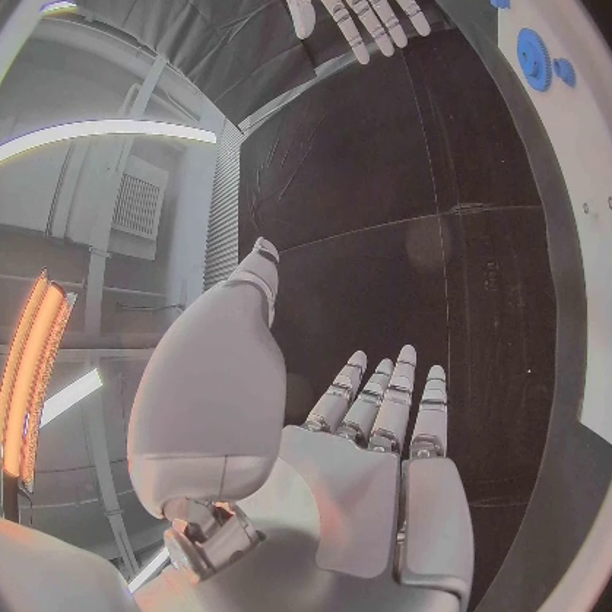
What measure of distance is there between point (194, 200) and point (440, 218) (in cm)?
206.7

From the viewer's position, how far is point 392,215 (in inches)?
25.28

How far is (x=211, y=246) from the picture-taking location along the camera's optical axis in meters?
1.487

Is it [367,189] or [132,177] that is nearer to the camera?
[367,189]

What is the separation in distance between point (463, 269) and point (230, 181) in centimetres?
153.9

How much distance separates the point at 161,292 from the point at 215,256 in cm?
96.1

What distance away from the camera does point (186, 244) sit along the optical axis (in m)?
1.733

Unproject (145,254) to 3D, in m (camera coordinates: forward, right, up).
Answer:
(1.673, -1.719, 0.465)

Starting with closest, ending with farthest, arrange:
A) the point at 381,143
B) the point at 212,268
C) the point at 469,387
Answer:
1. the point at 469,387
2. the point at 381,143
3. the point at 212,268

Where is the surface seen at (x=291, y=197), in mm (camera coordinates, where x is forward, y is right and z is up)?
(925, -69, 430)

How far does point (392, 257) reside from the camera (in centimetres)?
64.6

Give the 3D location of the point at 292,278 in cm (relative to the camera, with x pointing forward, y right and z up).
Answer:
(90.6, -6.0, 10.3)

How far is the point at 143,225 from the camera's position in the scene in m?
1.632

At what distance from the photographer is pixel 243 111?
1050mm

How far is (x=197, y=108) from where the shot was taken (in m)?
1.828

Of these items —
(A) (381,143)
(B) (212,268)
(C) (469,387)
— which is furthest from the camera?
(B) (212,268)

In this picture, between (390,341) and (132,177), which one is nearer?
(390,341)

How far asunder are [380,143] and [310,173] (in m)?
0.339

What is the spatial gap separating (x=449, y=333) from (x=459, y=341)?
38mm

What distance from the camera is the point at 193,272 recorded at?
1.653 meters

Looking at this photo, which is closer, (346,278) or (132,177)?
(346,278)

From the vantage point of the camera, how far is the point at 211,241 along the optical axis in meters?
1.489

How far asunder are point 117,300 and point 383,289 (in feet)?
7.582
